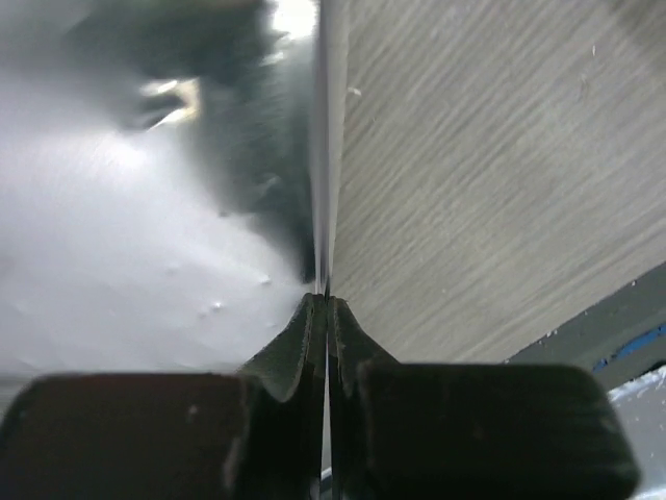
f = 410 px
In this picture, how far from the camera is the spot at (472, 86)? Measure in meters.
0.118 m.
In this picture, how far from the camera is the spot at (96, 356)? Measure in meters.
0.184 m.
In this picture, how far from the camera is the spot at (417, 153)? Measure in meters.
0.132 m.
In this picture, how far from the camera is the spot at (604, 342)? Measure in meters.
0.237 m.
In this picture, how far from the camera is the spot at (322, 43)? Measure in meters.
0.104 m.
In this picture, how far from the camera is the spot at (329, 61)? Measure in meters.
0.107 m.
